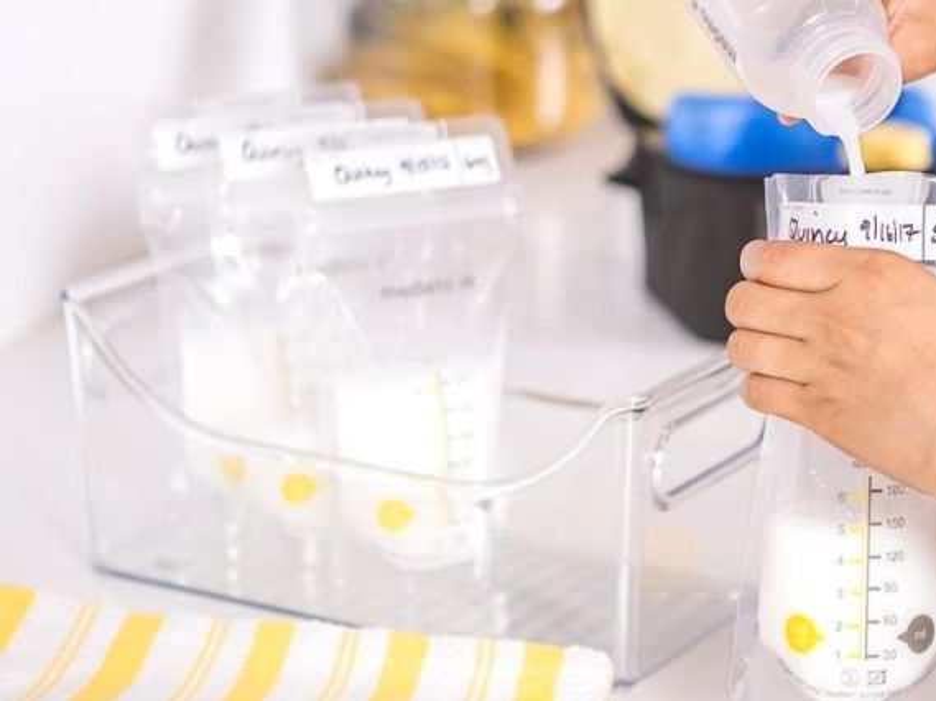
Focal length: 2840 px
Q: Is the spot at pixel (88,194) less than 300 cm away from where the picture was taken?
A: Yes
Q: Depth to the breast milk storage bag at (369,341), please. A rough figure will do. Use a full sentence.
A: The estimated depth of the breast milk storage bag at (369,341) from the camera is 122 cm.
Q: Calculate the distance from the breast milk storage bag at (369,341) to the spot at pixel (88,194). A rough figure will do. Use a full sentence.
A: From the breast milk storage bag at (369,341) to the spot at pixel (88,194) it is 37 cm.
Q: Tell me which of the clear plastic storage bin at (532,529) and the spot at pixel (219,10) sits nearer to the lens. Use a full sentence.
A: Depth-wise, of the clear plastic storage bin at (532,529) and the spot at pixel (219,10), the nearer is the clear plastic storage bin at (532,529).
